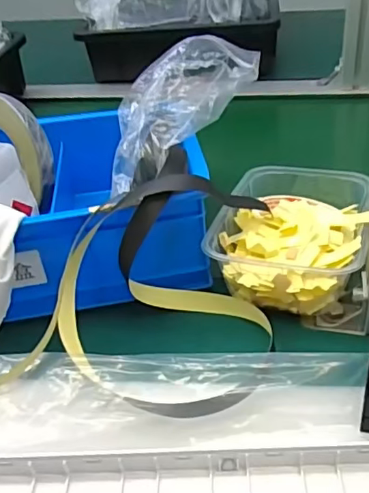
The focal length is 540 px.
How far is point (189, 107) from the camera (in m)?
0.426
